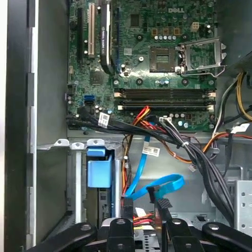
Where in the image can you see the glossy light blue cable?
(166, 182)

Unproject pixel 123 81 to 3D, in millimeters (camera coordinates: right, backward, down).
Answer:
(-4, -348, -75)

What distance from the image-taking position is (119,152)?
0.235 m

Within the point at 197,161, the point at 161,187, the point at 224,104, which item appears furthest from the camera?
the point at 224,104

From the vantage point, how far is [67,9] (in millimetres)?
356

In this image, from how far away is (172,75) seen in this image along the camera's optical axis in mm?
344

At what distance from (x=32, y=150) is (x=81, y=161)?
46 millimetres

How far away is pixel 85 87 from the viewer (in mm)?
350

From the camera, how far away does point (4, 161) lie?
0.193 m

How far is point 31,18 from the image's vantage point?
0.652ft

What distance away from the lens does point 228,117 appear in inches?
13.54

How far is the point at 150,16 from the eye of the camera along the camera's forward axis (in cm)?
34.9

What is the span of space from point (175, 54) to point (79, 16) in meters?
0.171

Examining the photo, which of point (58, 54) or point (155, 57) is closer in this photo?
point (58, 54)

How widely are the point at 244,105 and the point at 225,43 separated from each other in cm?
10.8

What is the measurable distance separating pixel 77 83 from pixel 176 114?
170mm

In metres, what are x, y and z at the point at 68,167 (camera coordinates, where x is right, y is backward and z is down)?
(-0.099, -0.361, 0.072)

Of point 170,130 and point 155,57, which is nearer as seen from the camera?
point 170,130
